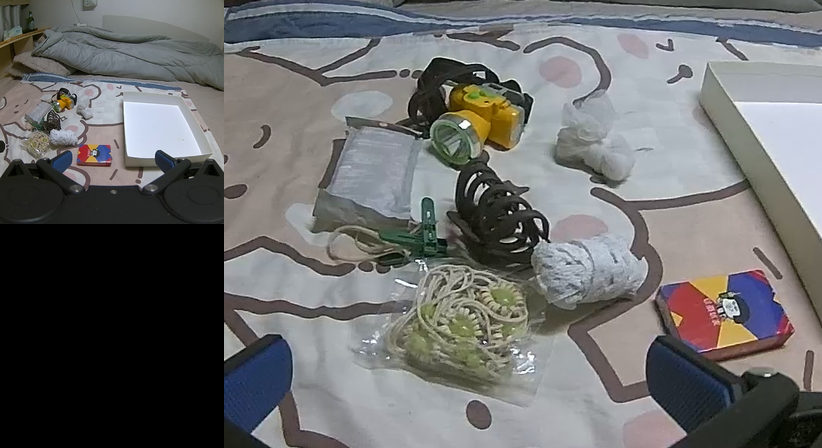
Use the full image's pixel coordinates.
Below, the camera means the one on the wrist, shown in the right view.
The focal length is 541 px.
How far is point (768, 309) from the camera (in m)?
0.338
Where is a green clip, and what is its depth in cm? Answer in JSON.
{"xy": [424, 241], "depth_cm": 39.5}
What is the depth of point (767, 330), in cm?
32.7
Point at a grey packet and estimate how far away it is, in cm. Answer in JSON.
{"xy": [370, 173], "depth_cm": 44.3}
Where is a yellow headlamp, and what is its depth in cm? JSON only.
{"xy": [478, 122], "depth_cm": 47.9}
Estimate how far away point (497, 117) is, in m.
0.489
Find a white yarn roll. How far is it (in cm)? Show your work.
Pixel: (589, 269)
Edge pixels: (587, 239), (594, 302)
Span in pixels = √((594 - 587)² + (302 - 239)²) = 63 px
Actual span ≈ 4.1 cm
Depth = focal length · actual span / span in pixels = 541 · 4.1 / 63 = 35.2 cm
